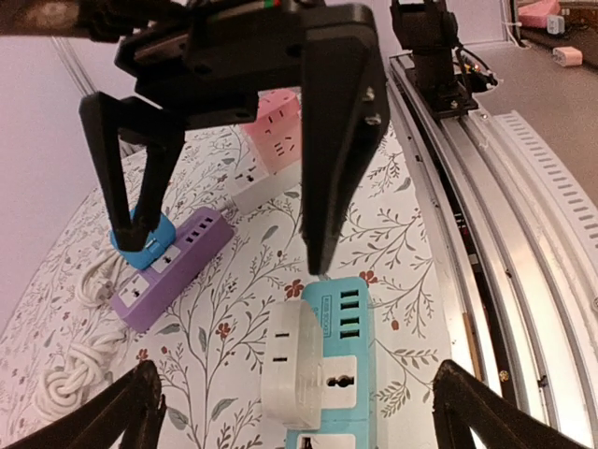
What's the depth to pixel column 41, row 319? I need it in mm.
382

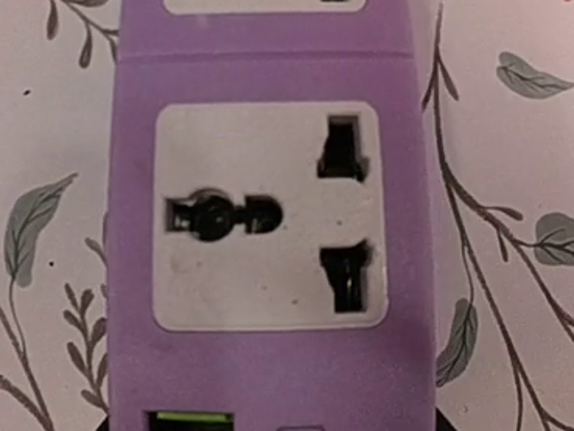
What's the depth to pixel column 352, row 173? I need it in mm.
80

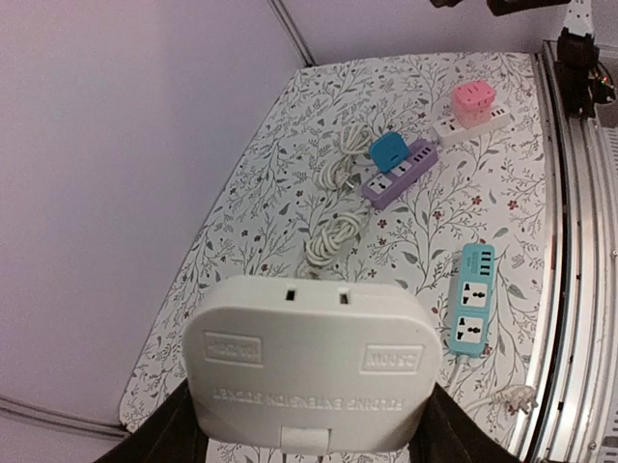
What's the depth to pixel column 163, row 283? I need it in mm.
687

